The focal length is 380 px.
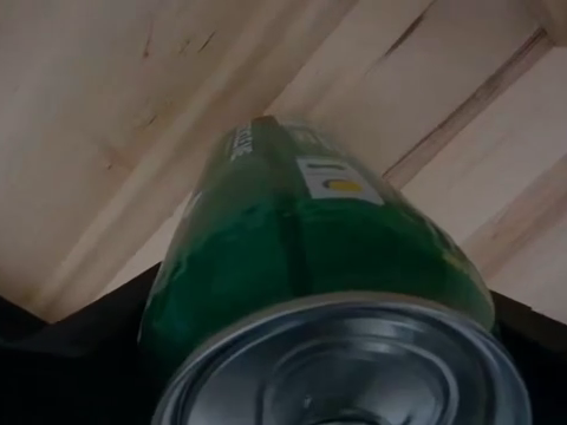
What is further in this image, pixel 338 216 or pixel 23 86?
pixel 23 86

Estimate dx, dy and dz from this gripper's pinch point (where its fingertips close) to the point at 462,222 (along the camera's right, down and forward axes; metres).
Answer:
(0.078, -0.015, 0.073)

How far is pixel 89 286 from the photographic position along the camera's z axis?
0.18m

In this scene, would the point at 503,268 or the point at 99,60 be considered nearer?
the point at 99,60

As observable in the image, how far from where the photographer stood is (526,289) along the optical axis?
0.20m

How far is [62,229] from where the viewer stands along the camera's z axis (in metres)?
0.17

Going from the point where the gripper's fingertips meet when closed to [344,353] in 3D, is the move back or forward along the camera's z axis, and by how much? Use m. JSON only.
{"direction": "back", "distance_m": 0.054}

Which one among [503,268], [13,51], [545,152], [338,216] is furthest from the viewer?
[503,268]

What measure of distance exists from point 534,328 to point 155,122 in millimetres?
141

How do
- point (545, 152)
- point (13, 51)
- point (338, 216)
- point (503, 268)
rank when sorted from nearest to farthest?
1. point (338, 216)
2. point (13, 51)
3. point (545, 152)
4. point (503, 268)

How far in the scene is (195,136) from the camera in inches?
6.18

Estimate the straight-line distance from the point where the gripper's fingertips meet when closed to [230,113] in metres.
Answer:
0.08

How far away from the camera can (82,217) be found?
0.17 metres

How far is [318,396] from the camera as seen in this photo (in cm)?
5.8

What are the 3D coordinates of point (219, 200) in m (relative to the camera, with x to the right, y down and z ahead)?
(-0.012, -0.002, 0.073)

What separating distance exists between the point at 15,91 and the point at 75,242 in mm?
67

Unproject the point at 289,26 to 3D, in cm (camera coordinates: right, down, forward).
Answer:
(0.2, -7.0, 14.4)

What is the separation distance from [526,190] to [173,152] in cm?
16.0

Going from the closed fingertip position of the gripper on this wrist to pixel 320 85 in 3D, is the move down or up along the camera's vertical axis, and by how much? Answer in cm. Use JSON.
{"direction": "up", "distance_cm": 7.1}

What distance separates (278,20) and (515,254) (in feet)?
0.52

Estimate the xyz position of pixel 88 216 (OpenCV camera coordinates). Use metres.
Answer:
(-0.087, 0.002, 0.166)

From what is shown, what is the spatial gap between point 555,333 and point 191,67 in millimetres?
138

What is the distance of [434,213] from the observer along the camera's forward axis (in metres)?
0.18

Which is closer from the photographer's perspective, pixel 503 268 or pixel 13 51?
pixel 13 51

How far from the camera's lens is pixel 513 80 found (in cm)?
15.9

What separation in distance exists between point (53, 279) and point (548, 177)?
0.771ft

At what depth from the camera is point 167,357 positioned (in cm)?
5.8
